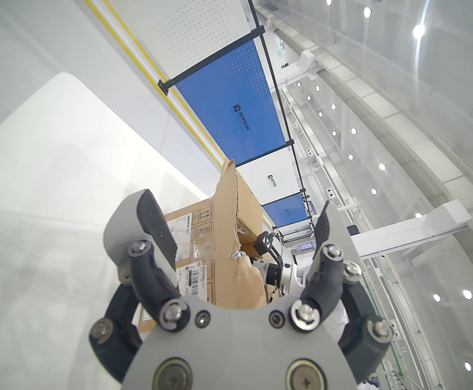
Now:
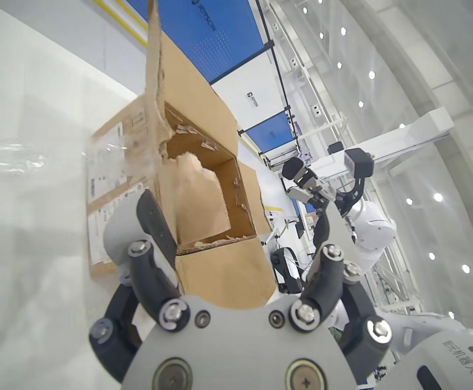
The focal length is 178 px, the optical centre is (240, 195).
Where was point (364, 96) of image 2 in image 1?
[376, 184]
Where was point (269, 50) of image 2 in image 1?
[289, 145]
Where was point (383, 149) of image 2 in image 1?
[401, 237]
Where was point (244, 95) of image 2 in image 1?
[265, 177]
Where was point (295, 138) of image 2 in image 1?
[309, 217]
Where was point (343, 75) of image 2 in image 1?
[354, 165]
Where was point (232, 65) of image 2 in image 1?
[257, 153]
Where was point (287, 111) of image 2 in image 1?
[302, 193]
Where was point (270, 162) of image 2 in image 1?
[283, 237]
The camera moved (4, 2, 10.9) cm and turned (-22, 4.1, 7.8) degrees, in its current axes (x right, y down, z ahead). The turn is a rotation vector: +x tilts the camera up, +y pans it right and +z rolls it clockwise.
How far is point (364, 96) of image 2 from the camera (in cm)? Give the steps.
In image 1: (376, 184)
Lens distortion: too large to triangulate
Depth by eye: about 696.7 cm
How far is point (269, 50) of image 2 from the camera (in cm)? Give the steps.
In image 1: (289, 145)
Lens distortion: too large to triangulate
Depth by eye: about 217.0 cm
